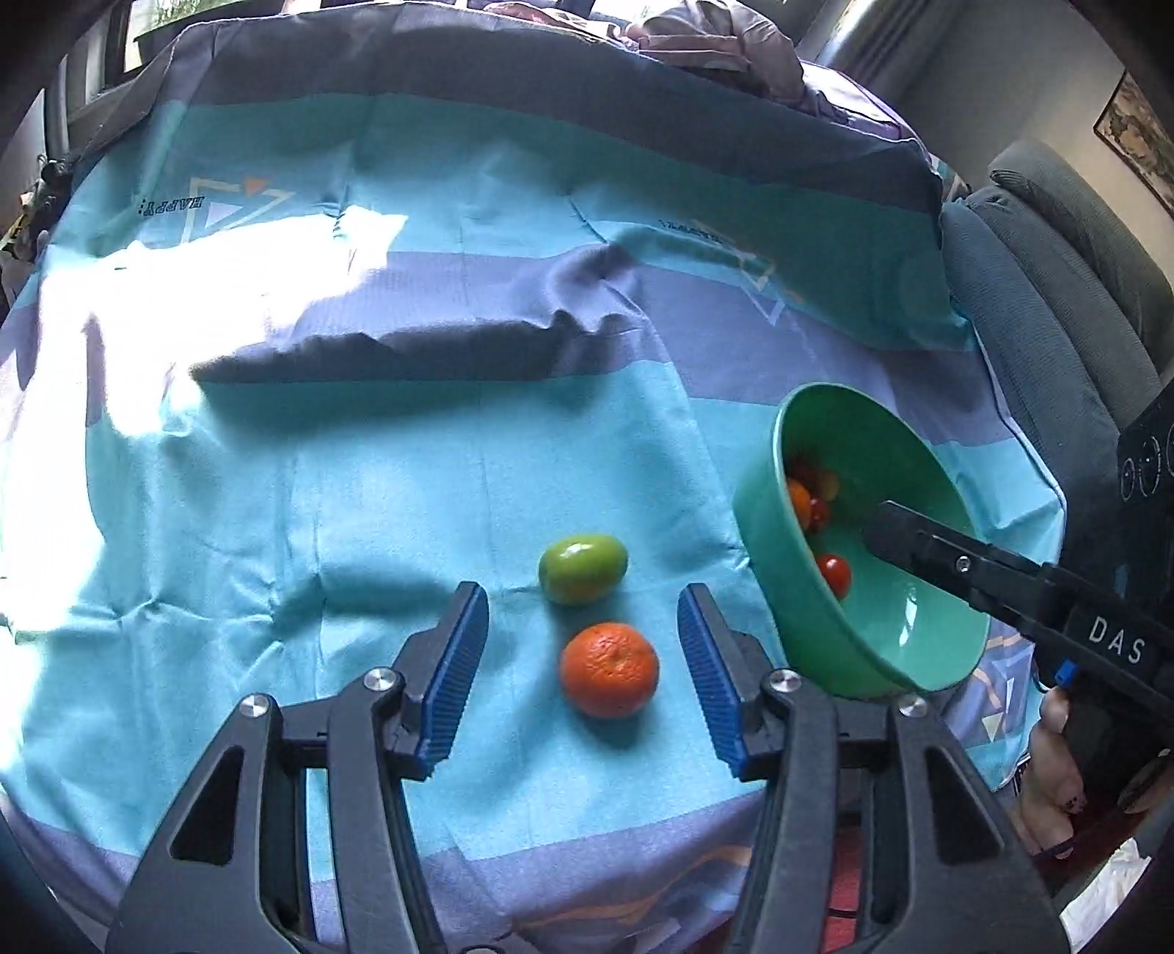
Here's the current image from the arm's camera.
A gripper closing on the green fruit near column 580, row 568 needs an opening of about 41 mm.
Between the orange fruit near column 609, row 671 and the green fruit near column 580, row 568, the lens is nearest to the orange fruit.
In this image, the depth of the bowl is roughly 249 mm.
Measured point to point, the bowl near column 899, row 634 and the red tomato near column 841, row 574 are 84 mm apart.
